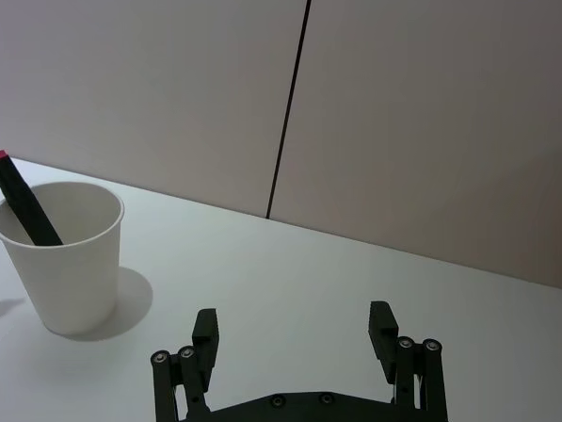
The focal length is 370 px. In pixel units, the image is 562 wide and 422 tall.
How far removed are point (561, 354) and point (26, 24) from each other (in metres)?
0.720

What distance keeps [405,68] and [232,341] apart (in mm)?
330

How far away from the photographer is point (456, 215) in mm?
472

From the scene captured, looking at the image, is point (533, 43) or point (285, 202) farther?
point (285, 202)

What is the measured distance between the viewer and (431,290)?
0.463 metres

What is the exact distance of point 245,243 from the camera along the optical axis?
0.474m

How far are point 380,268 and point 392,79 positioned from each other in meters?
0.233

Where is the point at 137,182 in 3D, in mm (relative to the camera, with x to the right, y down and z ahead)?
(-202, -41, 524)

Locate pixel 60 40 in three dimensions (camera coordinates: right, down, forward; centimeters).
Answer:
(-25.6, -19.9, 42.8)

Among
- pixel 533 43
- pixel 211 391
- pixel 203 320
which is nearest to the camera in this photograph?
pixel 203 320

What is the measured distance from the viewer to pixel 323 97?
0.419m

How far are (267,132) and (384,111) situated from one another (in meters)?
0.139

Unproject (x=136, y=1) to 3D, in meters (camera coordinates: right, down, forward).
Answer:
(-0.154, -0.224, 0.393)

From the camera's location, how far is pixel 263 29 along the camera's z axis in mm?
389

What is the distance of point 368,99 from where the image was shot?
41.1 centimetres

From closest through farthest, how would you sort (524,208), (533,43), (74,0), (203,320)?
(203,320) < (533,43) < (74,0) < (524,208)

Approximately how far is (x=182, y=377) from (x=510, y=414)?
1.162 ft

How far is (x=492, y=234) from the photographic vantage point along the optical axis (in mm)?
478

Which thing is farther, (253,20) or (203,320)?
(253,20)

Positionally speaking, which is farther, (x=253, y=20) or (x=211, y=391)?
(x=253, y=20)

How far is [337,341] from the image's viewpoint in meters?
0.379

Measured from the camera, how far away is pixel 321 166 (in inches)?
18.39

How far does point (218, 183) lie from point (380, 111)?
0.750 feet
